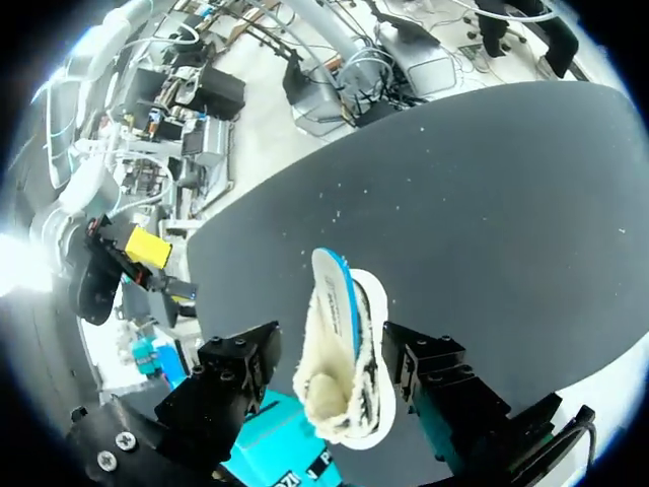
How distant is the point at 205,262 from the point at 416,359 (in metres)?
0.541

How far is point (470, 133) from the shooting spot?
0.567ft

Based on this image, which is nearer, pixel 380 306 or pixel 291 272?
pixel 380 306

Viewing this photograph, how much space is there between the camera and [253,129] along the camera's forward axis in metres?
1.508

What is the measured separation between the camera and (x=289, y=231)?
311mm

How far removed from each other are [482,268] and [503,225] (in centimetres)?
5.0

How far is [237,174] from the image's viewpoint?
1602 mm

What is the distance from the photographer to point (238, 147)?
1.612 metres

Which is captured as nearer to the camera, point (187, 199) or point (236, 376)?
point (236, 376)

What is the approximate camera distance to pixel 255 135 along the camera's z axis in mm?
1490

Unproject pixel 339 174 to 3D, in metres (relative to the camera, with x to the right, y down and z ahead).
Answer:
(0.010, -0.097, 0.263)

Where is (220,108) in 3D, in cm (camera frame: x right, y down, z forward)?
(-104.5, -134.1, 150.2)

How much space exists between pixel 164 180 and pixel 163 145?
1207 mm

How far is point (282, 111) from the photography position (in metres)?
1.324

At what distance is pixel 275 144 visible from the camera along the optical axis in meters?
1.353

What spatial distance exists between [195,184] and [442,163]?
90.97 inches

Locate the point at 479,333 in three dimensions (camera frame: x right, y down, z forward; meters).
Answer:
(0.158, 0.089, 0.176)

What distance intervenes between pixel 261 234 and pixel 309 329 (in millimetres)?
192

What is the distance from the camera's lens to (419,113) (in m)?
0.201

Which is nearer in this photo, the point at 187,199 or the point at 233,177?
the point at 233,177

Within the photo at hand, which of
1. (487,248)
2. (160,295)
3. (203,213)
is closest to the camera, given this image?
(487,248)

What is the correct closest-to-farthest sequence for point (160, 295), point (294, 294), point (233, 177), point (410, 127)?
point (410, 127)
point (294, 294)
point (160, 295)
point (233, 177)

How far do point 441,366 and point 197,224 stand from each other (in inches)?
56.28
